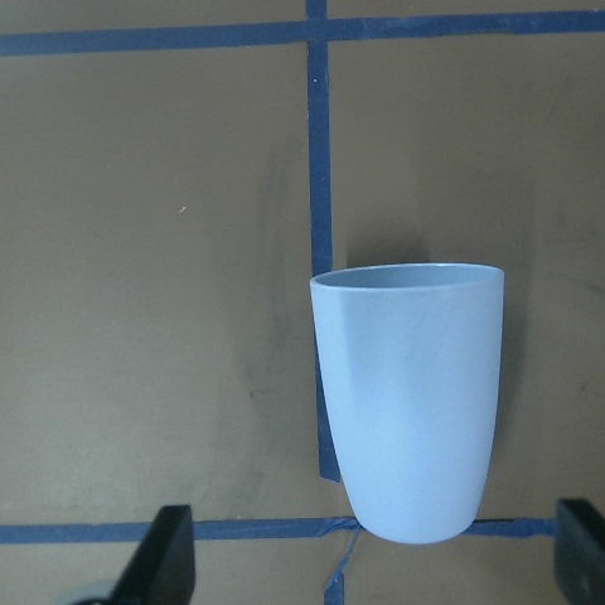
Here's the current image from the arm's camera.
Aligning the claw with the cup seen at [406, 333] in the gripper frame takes 0.6 inches to the right and 1.7 inches up.
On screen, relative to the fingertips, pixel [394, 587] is lower.
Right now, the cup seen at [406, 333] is 2.7 inches from the gripper tips.
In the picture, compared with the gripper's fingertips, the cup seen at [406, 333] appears higher.
